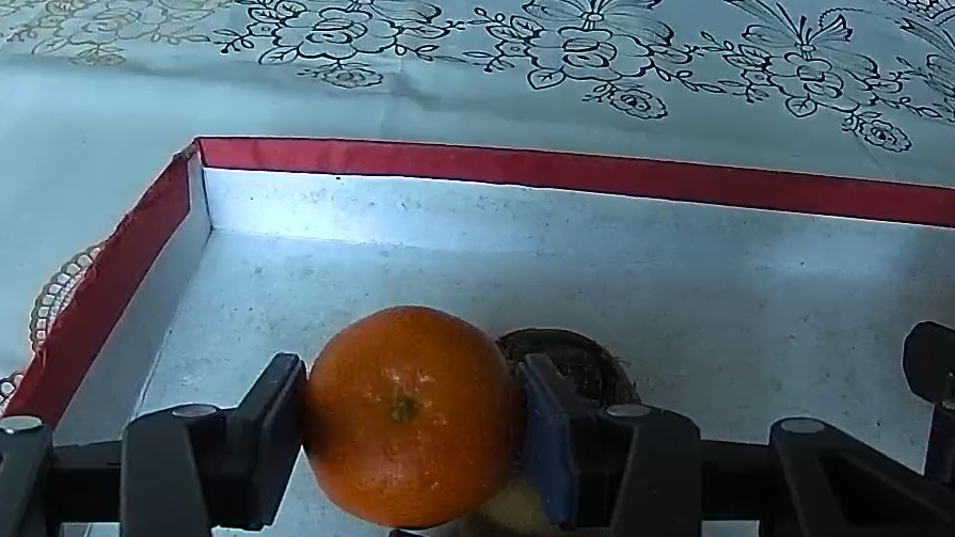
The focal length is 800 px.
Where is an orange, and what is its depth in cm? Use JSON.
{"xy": [411, 403], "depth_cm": 13.1}
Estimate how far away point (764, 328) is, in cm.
22.3
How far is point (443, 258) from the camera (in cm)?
24.7
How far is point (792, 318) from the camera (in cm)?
22.5
